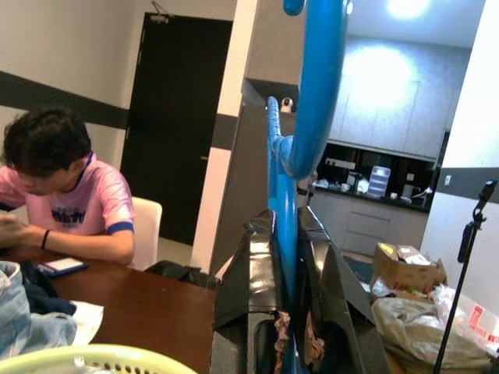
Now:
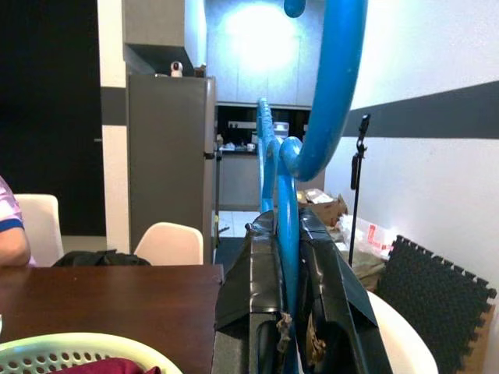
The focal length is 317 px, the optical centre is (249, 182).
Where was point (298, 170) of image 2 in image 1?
on the gripper
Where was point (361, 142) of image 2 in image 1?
[479, 211]
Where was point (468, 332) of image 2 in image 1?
out of view
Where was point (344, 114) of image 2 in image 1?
on the gripper
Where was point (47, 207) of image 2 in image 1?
[152, 214]
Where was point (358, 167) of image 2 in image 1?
[471, 239]
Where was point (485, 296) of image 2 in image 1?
out of view
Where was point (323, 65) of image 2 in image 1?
on the gripper
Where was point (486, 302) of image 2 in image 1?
out of view
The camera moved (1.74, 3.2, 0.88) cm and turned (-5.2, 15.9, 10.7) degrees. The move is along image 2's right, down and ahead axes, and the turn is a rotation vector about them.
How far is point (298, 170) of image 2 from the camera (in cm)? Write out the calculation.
Match in image 1: it moves with the camera, so can't triangulate
Estimated depth ≈ 7.2 cm
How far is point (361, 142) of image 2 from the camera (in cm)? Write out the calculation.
Match in image 1: (479, 211)
Lens distortion: small
With the camera's turn undone = (479, 211) rotated by (5.2, -15.9, -10.7) degrees = (364, 150)
Shift in y = 150 − 142 = 8 px, too small to triangulate
Estimated depth ≈ 116.3 cm
